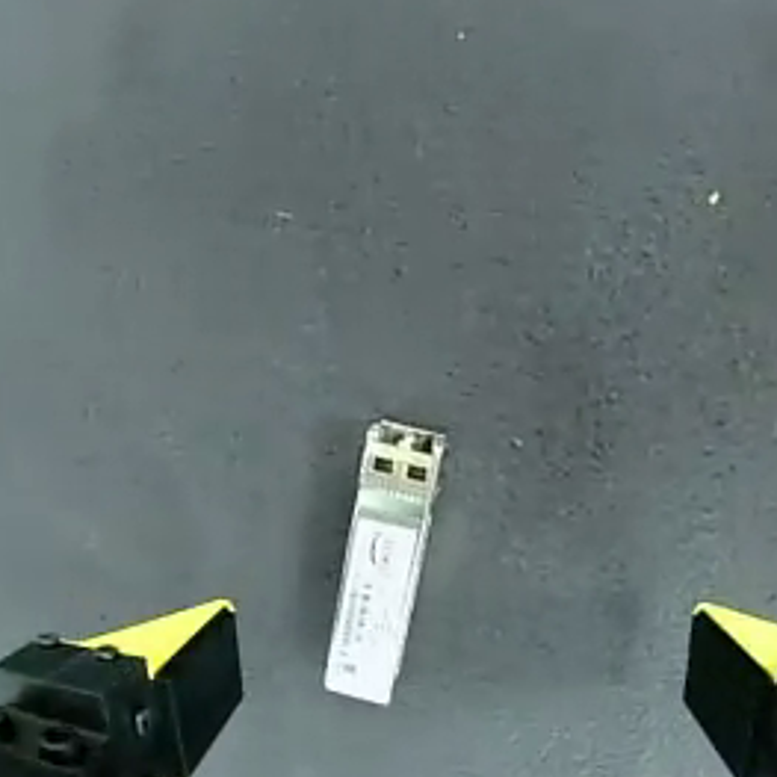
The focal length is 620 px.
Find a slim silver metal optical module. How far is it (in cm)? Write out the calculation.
Position in the image: (403, 459)
Edge pixels: (346, 555), (418, 569)
Size in the image = sqrt((418 - 346)^2 + (569 - 555)^2) = 73 px
Real size ≈ 1.4 cm
Depth = focal length * real size / size in the image = 620 * 1.4 / 73 = 11.9 cm
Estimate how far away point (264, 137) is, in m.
0.123
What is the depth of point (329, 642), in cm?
12.3
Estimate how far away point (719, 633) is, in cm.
9.9
